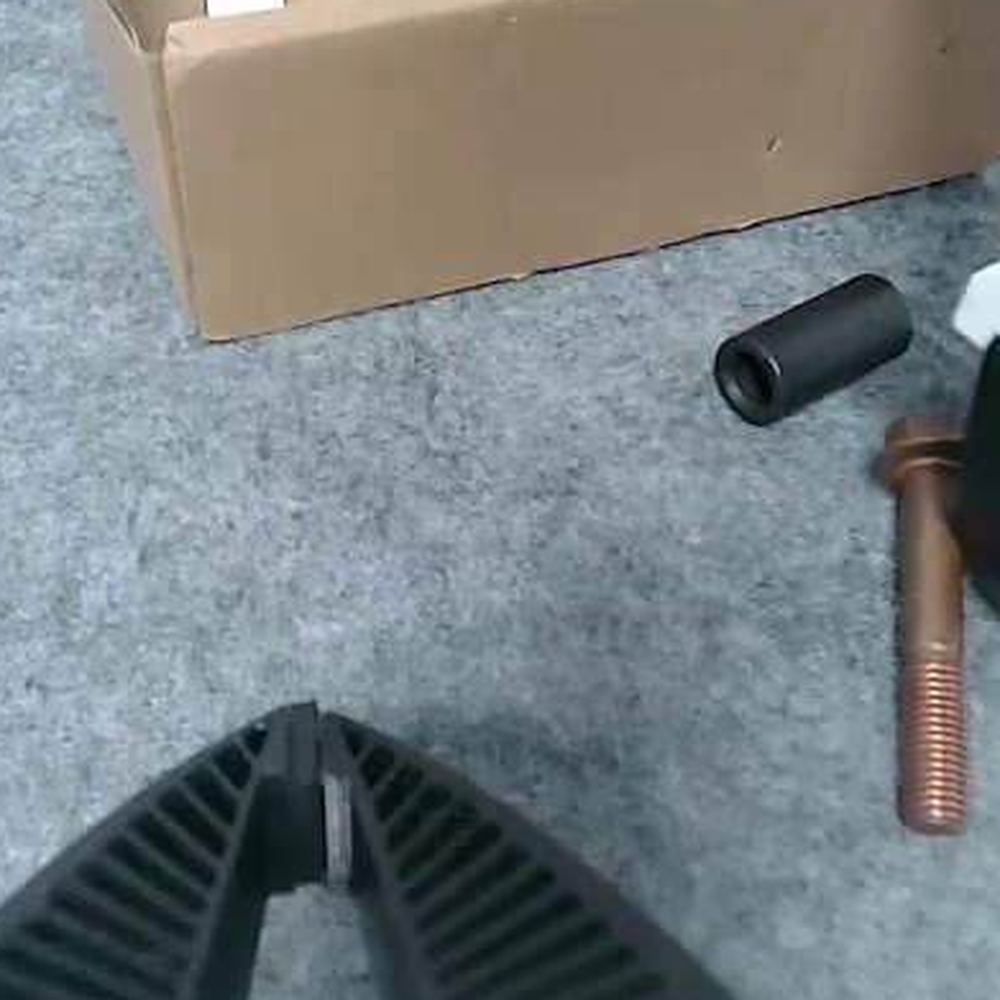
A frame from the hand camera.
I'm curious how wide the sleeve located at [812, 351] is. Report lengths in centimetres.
About 1.7 cm
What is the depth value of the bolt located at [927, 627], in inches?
About 7.5 in
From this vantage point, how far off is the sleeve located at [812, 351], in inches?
About 8.3 in
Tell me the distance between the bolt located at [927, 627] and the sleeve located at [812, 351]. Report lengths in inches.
About 2.1 in
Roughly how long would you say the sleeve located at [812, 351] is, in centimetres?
About 3.7 cm
